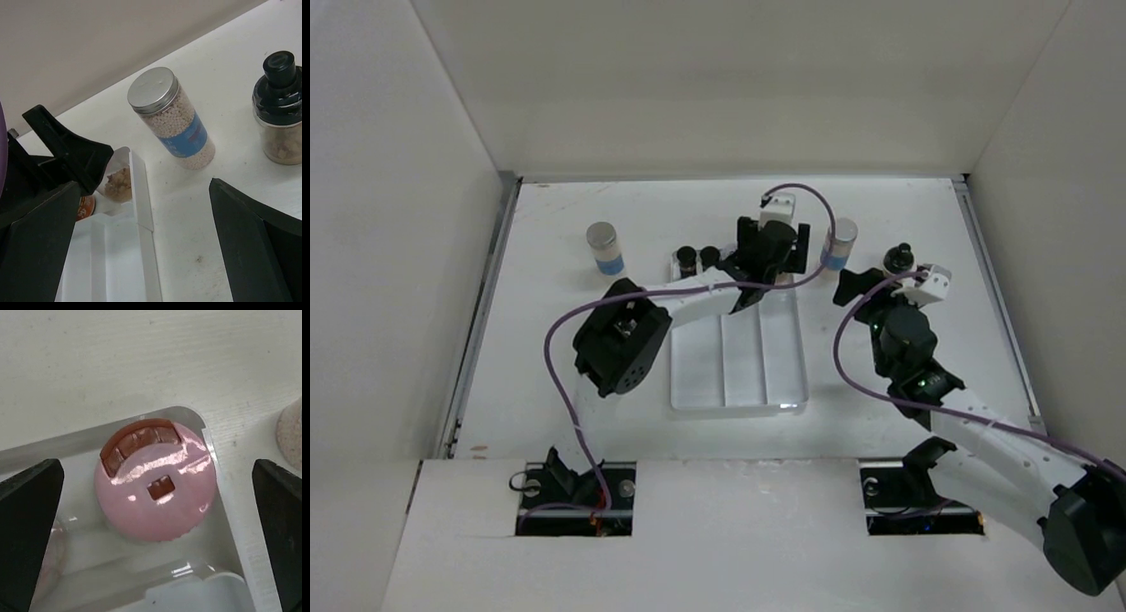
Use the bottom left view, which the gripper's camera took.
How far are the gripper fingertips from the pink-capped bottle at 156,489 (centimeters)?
1.7 cm

